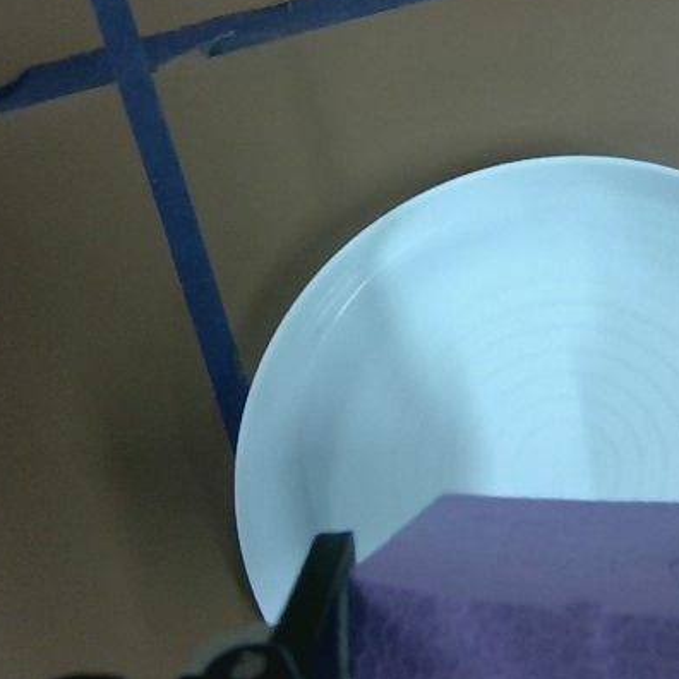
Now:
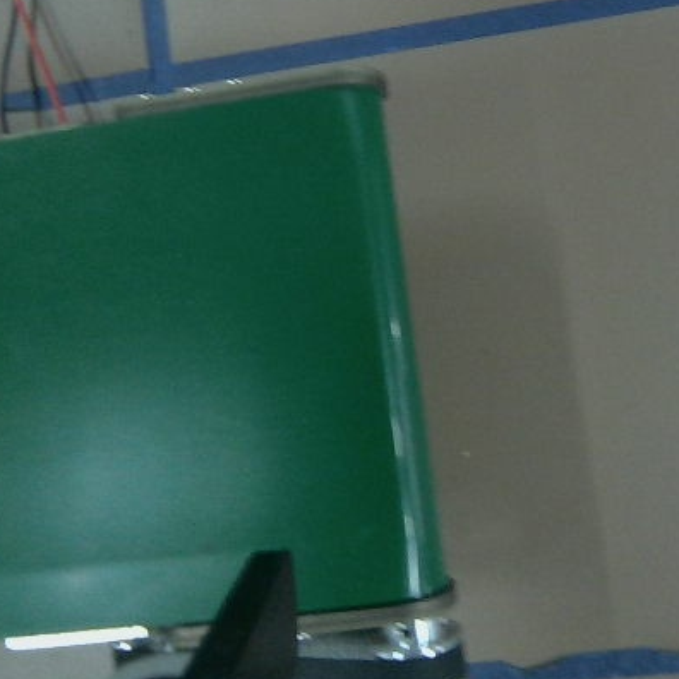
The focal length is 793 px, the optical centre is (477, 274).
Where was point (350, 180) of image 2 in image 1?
out of view
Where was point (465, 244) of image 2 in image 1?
out of view
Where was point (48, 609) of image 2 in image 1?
out of view
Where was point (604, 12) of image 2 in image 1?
out of view
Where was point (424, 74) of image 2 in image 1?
out of view
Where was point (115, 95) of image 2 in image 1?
out of view
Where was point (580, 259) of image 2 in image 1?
out of view
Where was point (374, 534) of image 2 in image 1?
out of view
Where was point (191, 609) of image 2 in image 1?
out of view
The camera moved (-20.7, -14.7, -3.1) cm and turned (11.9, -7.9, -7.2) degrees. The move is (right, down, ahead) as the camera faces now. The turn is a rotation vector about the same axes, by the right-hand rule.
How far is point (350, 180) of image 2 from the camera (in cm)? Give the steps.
In image 1: out of view, so can't triangulate
Depth by eye: about 23.7 cm
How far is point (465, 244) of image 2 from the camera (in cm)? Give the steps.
In image 1: out of view, so can't triangulate
Depth by eye: about 30.3 cm
